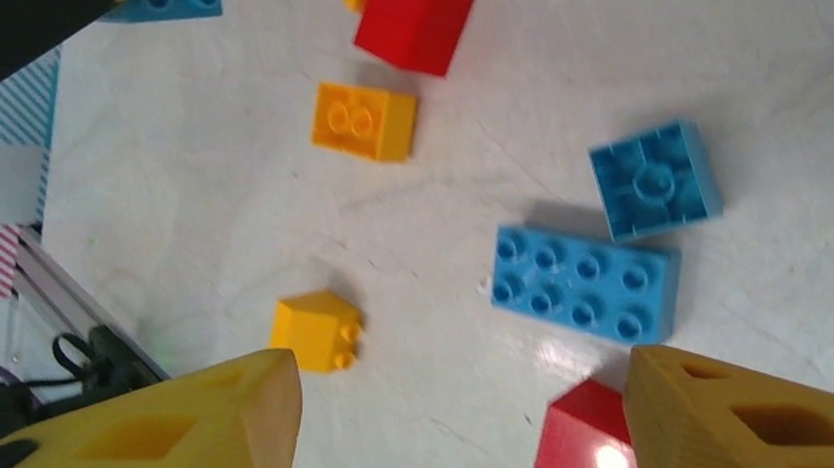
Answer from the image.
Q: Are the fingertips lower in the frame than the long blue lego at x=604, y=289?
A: Yes.
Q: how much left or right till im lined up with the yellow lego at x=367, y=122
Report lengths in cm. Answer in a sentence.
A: The lateral shift required before the jaws line up with the yellow lego at x=367, y=122 is 4.1 cm to the left.
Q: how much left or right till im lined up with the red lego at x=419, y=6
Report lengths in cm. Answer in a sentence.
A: The lateral shift required before the jaws line up with the red lego at x=419, y=6 is 1.5 cm to the left.
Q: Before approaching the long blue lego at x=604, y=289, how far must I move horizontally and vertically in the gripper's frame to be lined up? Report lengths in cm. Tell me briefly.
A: Shift 4.9 cm to the right and 4.9 cm down.
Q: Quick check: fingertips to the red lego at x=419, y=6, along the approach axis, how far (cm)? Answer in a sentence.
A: For the fingertips to be even with the red lego at x=419, y=6, the arm must advance 16.2 cm.
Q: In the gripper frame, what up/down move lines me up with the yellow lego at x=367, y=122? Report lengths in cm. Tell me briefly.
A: It's 2.3 cm down.
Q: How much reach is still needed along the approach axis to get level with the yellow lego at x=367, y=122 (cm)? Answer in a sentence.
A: Projected onto the approach axis, the distance from the fingertips to the yellow lego at x=367, y=122 comes to 17.2 cm.
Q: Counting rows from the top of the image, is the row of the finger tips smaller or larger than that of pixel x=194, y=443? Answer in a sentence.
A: The row number is smaller for the finger tips.
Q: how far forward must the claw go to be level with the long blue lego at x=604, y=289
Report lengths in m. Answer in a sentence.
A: The along-axis distance from the fingertips to the long blue lego at x=604, y=289 works out to 0.084 m.
